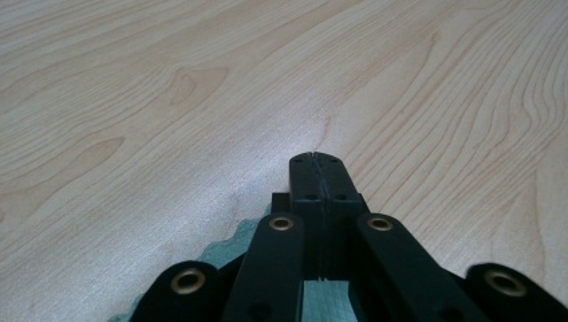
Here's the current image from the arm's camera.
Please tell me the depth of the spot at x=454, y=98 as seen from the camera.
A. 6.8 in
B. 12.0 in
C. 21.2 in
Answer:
A.
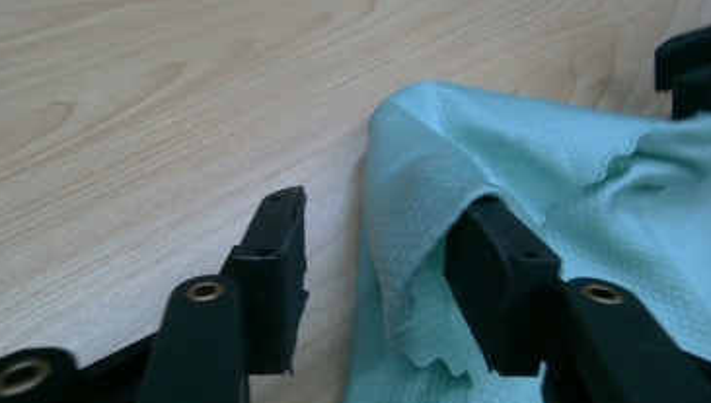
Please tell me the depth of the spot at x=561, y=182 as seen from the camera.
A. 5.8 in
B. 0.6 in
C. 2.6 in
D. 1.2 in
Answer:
A.
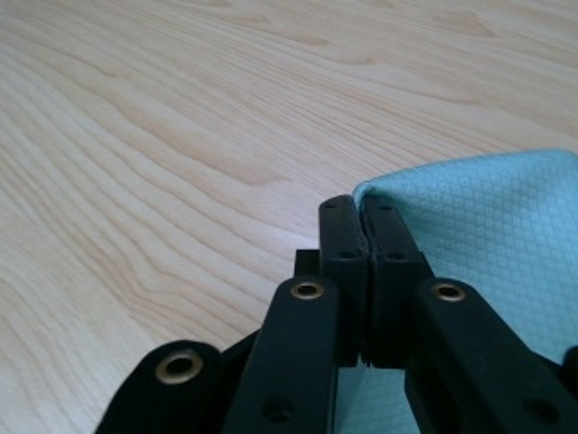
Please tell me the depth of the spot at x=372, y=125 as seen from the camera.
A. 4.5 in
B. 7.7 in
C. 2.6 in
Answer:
B.
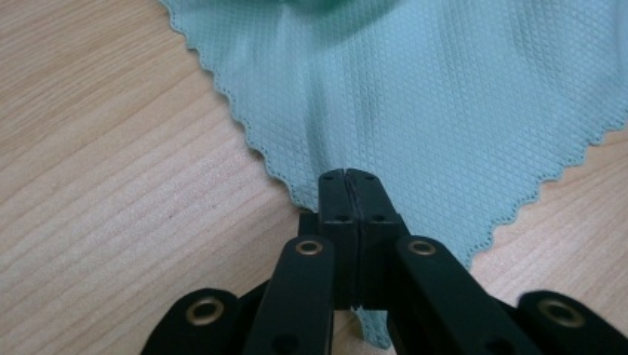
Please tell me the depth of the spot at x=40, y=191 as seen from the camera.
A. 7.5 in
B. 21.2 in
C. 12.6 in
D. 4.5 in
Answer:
D.
